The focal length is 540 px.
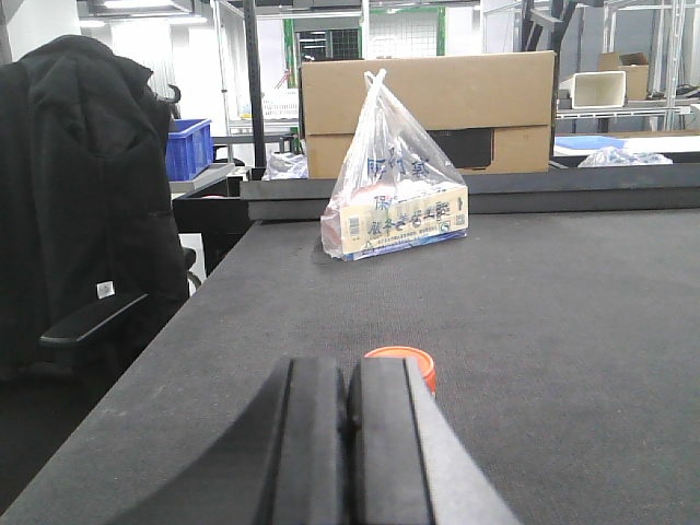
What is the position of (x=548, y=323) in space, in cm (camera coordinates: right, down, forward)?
(21.2, 8.5, 54.7)

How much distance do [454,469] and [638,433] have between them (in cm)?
36.6

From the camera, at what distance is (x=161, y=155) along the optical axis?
1.099m

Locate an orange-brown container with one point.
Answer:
(421, 362)

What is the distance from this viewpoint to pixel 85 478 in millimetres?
359

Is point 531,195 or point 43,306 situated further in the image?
point 43,306

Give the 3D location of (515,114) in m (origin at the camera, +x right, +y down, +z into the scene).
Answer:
(0.321, -0.224, 0.981)

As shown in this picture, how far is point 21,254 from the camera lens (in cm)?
105.5

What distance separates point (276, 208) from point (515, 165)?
452 mm

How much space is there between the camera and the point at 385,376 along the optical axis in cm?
9.9

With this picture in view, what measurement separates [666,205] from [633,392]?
2.261 ft

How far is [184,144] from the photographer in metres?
1.563

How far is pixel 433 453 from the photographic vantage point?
0.080 m

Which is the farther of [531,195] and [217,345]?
[531,195]

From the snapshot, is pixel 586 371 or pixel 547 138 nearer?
pixel 586 371

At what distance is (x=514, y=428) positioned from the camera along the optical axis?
0.386m

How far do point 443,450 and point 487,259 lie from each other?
0.693 metres

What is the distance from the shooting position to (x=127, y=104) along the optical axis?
1.078 metres
